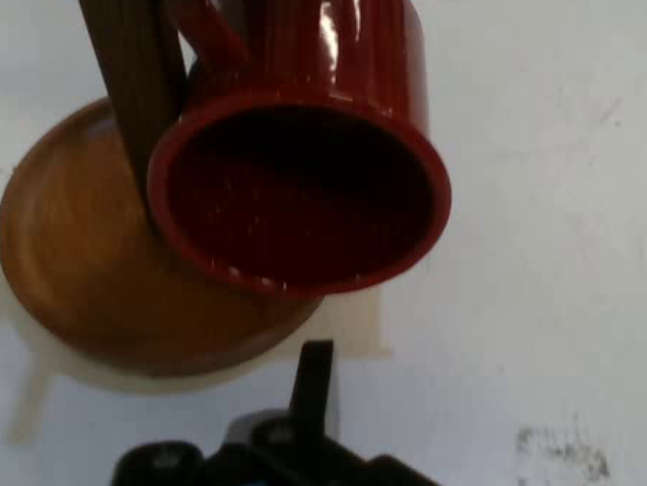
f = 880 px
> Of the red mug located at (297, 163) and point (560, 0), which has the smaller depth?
The red mug located at (297, 163)
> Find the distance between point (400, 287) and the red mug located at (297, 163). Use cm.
6.9 cm
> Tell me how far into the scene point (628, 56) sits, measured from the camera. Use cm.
44.9 cm
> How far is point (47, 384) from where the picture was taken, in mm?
354 mm
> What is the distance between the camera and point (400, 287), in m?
0.373 m
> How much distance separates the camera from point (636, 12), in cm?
46.8 cm
